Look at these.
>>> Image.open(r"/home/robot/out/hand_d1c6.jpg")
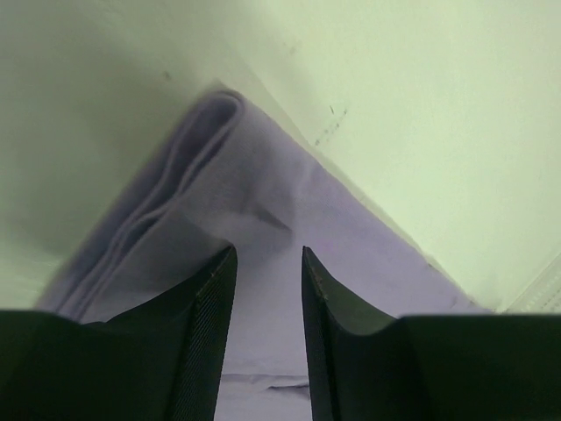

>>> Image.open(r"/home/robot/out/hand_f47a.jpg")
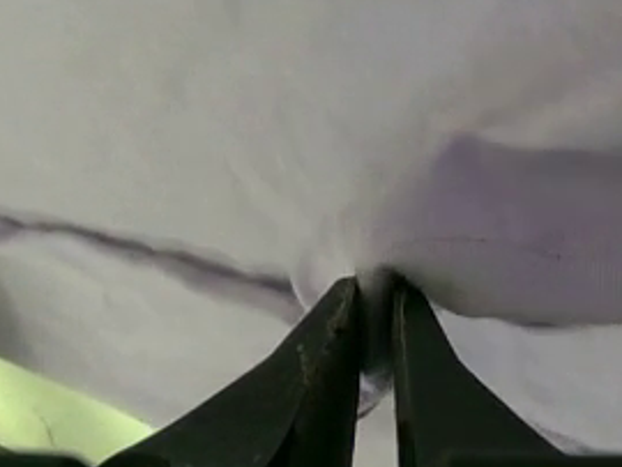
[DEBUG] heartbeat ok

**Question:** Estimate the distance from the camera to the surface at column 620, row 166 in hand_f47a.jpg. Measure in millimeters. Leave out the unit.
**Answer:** 148

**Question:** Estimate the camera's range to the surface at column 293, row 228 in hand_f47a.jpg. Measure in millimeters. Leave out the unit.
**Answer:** 234

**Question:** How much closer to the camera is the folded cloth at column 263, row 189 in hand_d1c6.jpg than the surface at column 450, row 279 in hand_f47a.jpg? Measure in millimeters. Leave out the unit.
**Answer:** 52

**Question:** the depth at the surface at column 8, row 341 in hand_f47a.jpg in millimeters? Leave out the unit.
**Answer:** 483

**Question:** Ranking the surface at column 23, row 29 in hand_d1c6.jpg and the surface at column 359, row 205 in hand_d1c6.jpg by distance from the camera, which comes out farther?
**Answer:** surface at column 359, row 205 in hand_d1c6.jpg

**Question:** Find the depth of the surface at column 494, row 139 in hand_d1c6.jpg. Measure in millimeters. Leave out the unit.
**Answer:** 235

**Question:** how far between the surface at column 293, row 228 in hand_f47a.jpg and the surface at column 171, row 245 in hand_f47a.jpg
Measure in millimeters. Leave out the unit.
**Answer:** 67

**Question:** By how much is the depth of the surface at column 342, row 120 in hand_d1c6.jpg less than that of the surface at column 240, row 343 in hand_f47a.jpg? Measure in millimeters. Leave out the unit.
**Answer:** 148

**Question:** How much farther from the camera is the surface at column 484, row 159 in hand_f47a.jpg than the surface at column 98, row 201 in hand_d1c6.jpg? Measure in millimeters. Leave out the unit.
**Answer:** 61

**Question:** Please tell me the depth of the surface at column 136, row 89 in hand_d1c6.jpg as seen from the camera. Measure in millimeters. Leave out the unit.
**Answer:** 97

